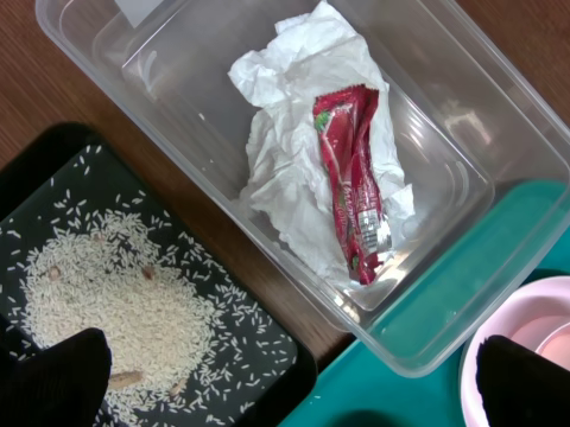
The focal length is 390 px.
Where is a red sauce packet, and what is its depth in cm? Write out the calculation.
Pixel: (346, 107)
Edges: (344, 89), (360, 283)
Apparent span = √((360 − 344)² + (283 − 89)²) = 195 px
True span ≈ 13.7 cm
Distance = focal length × true span ÷ apparent span = 390 × 13.7 ÷ 195 = 27.4 cm
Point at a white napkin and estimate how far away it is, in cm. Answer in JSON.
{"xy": [314, 61], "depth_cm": 29.1}
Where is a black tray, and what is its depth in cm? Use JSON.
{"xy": [69, 155], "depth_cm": 30.6}
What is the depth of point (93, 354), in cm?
8.8
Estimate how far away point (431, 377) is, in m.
0.340
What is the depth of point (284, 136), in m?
0.279
